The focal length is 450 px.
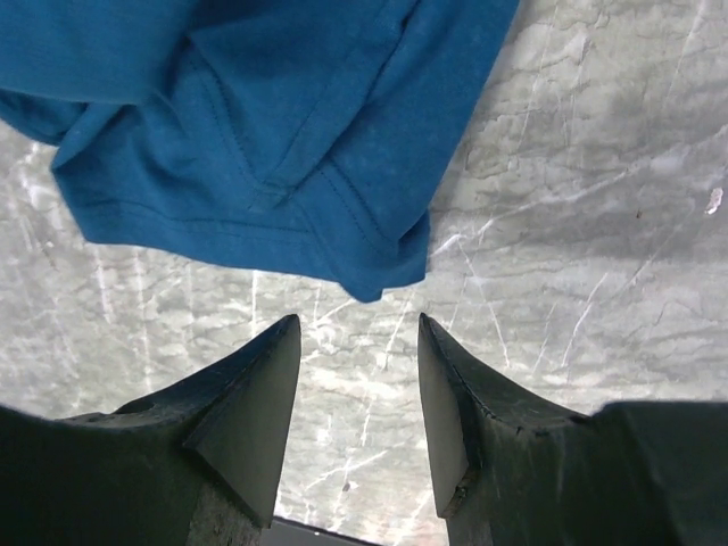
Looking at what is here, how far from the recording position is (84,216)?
0.220m

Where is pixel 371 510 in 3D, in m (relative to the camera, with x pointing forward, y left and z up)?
(0.314, 0.001, -0.169)

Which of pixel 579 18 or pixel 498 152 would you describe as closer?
pixel 579 18

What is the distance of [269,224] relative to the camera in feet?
0.655

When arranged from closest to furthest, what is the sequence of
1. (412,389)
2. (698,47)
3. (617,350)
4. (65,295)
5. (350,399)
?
1. (698,47)
2. (617,350)
3. (412,389)
4. (350,399)
5. (65,295)

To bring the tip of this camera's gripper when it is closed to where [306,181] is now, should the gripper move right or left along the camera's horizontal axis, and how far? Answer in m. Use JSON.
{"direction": "left", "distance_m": 0.020}

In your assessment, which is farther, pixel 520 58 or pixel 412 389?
pixel 412 389

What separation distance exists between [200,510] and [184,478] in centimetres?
1.1

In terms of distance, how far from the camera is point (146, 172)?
0.200 metres

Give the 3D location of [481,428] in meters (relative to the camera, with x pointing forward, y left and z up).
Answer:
(0.060, -0.015, -0.021)

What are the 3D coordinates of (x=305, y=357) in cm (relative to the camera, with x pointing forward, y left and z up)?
(24.7, 3.7, -4.8)

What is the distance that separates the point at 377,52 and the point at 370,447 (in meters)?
0.223

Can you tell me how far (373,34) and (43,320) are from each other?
32.4 cm

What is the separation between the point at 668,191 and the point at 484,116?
0.064 m

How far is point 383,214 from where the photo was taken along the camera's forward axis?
0.165 meters

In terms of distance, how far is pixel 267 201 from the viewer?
0.180 meters

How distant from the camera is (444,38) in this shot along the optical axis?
0.129 metres

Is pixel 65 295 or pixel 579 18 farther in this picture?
pixel 65 295

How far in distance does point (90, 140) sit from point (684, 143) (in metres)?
0.218

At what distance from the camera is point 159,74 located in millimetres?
147

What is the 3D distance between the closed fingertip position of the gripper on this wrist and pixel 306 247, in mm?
62

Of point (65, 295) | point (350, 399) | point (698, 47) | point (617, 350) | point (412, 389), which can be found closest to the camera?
point (698, 47)

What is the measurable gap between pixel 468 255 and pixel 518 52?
7.5 cm

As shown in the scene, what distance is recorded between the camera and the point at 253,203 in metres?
0.179

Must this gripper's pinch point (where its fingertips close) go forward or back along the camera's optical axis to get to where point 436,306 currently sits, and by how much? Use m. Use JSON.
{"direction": "forward", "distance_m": 0.049}

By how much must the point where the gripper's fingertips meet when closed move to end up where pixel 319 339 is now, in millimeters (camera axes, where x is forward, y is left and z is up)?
(86, 23, -18)

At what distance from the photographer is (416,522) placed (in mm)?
303
